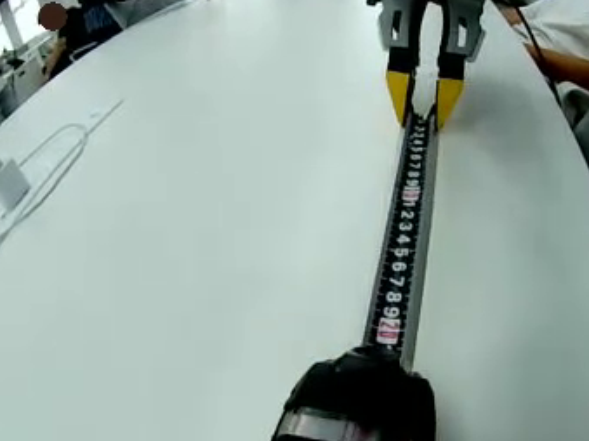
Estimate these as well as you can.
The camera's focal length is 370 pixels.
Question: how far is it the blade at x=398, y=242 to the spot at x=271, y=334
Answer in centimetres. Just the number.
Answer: 9.4

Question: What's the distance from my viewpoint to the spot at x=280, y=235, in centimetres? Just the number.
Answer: 24.5

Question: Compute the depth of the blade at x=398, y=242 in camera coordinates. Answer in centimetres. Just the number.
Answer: 21.8

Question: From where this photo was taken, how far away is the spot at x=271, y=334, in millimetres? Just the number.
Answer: 194

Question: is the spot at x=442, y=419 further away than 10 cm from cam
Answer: yes

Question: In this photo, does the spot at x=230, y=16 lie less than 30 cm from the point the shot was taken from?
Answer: no

